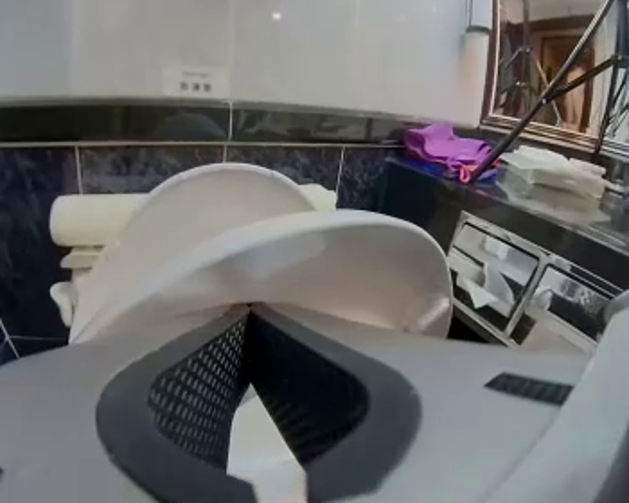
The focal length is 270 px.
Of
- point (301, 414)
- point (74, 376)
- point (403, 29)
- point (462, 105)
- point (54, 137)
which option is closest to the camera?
point (74, 376)

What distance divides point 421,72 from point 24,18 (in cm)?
73.6

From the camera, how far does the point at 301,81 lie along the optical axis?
0.390 m

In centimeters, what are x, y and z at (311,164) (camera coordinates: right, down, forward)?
(-0.1, -15.7, 48.3)

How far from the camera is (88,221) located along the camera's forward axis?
276 millimetres

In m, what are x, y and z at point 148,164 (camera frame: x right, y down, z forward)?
(-0.247, -0.121, 0.341)

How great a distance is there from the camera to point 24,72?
177 mm

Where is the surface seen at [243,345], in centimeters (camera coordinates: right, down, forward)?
(-2.7, 4.0, 11.2)

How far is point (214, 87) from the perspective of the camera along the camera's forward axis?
1.077ft

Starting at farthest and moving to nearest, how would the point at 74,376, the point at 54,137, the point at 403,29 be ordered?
the point at 403,29
the point at 54,137
the point at 74,376

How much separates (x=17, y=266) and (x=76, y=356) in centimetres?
49.7

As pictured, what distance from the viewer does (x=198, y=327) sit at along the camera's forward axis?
0.095 metres

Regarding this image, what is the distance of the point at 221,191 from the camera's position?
239mm

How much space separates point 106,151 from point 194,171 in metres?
0.218

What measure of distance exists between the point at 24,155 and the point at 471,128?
994 mm

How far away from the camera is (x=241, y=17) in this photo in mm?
289

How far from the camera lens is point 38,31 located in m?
0.157

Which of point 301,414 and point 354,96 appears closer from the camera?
point 301,414

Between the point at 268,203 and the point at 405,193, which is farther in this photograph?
the point at 405,193

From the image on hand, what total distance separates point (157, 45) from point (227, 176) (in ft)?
0.806

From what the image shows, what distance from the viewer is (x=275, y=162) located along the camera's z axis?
0.445m

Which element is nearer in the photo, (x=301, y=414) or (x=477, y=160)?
(x=301, y=414)

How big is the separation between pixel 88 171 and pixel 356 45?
50.8cm
